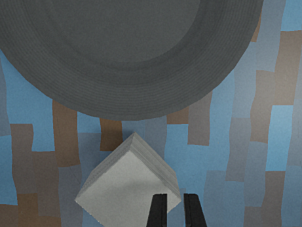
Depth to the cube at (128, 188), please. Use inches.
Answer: 5.1 in.
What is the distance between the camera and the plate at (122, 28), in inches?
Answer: 5.9 in.
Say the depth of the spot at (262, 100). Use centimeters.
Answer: 16.0 cm.
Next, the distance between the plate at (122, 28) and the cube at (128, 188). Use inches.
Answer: 3.6 in.
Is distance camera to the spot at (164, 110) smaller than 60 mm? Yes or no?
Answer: No.
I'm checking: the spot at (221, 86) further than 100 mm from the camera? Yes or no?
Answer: Yes.
